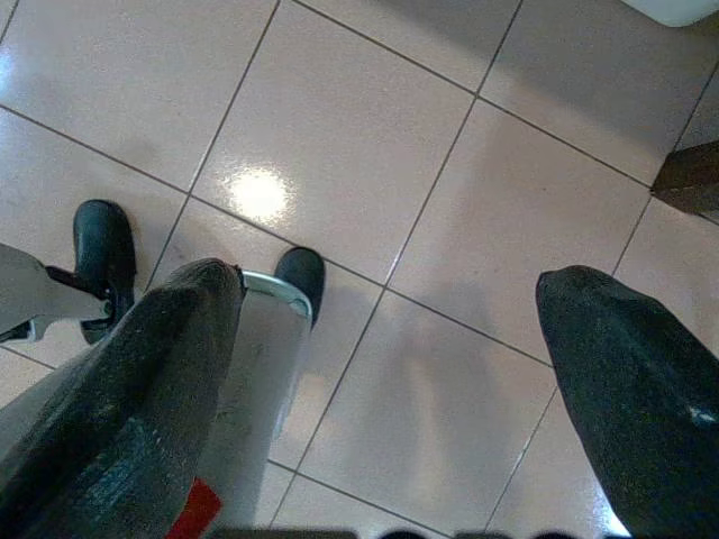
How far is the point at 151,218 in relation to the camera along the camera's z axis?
61.1cm

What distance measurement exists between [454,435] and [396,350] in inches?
6.22

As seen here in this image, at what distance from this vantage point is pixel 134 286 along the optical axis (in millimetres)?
624

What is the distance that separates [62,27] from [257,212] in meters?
0.338

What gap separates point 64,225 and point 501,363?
644 millimetres

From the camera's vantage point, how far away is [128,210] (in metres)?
0.610

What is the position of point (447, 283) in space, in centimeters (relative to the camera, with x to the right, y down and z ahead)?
(12.7, 2.8, 64.4)

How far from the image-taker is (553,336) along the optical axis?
9.6 centimetres

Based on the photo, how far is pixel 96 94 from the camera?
0.589m

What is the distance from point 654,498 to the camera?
0.066 meters

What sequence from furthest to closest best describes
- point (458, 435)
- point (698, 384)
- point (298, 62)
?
point (458, 435), point (298, 62), point (698, 384)

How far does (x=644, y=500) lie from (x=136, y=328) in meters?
0.081

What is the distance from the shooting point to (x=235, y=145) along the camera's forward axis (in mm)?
604

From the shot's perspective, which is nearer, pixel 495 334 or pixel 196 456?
pixel 196 456

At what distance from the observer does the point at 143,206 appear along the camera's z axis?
60.8 cm

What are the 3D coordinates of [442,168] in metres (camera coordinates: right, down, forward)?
(0.116, -0.131, 0.625)

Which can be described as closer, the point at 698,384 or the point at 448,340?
the point at 698,384

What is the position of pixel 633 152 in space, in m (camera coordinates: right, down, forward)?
(0.385, -0.156, 0.632)

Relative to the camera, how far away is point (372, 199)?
2.040ft

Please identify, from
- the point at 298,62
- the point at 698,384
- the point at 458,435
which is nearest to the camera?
the point at 698,384

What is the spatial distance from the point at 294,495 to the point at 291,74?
0.604 meters

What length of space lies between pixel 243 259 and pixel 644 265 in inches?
22.76

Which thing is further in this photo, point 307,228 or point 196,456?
point 307,228
